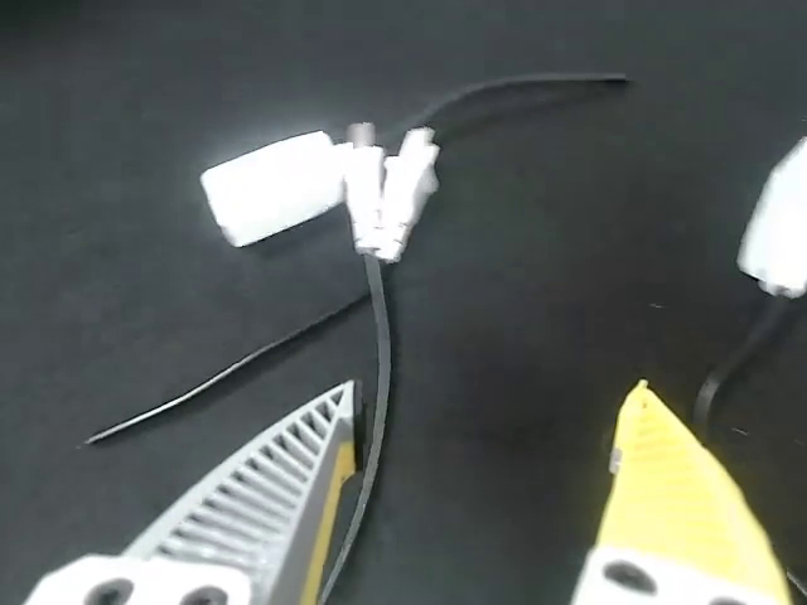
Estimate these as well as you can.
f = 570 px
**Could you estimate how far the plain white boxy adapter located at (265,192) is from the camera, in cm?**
I'd estimate 21.9 cm.

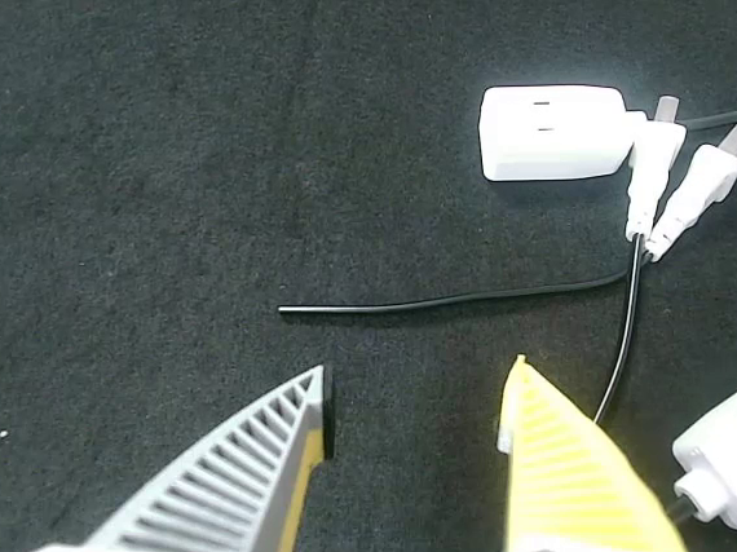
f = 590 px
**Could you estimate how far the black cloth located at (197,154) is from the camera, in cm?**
I'd estimate 23.2 cm.

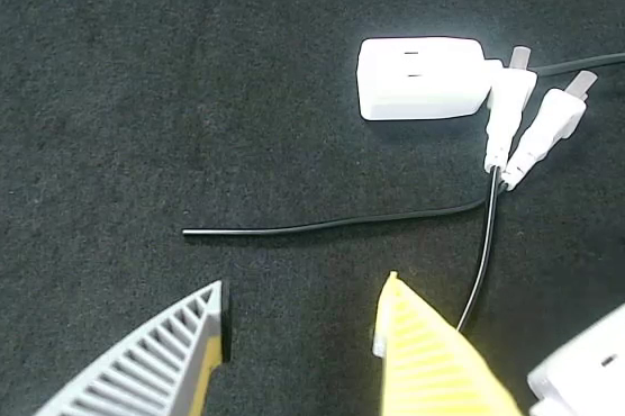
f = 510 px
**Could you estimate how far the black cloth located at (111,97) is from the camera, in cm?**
I'd estimate 23.2 cm.

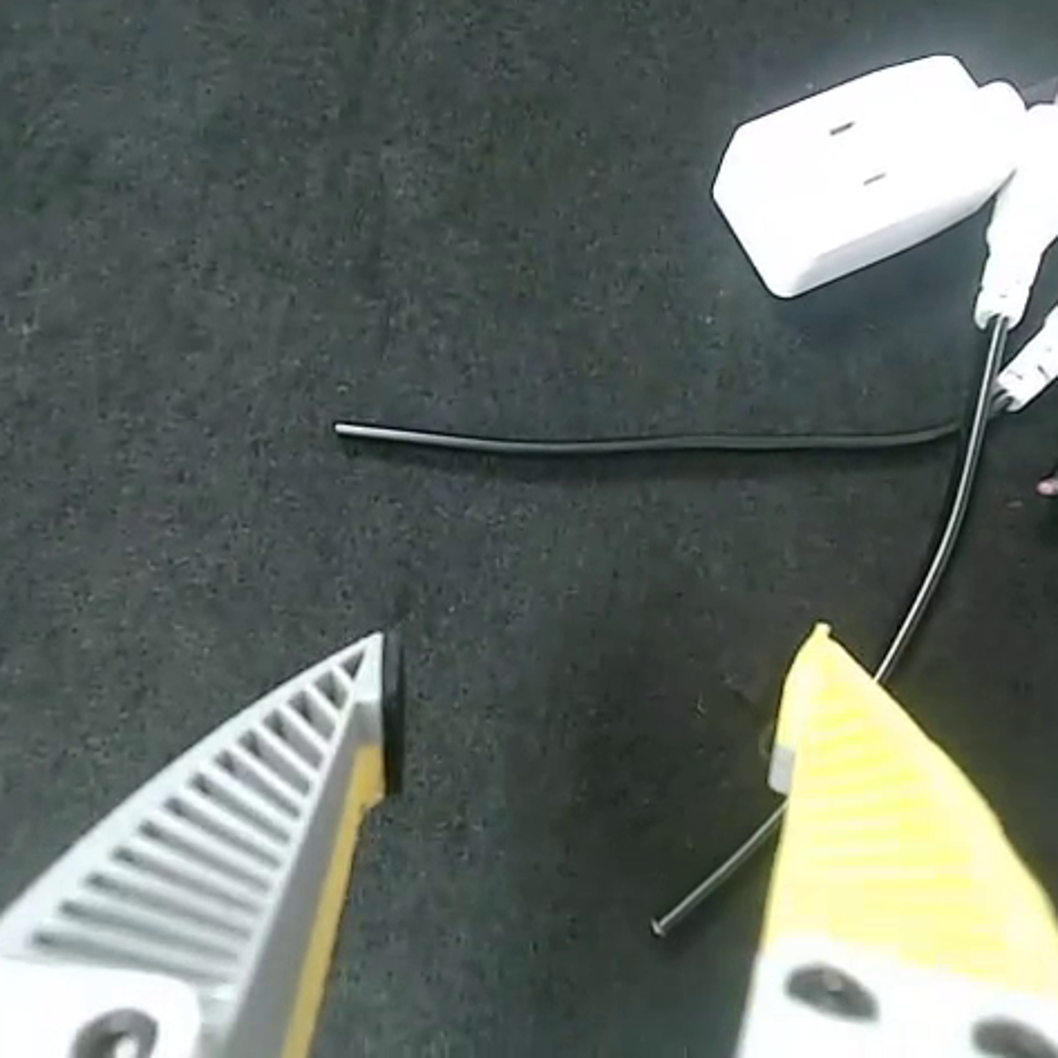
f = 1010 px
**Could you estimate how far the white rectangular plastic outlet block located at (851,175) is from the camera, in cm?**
I'd estimate 18.8 cm.

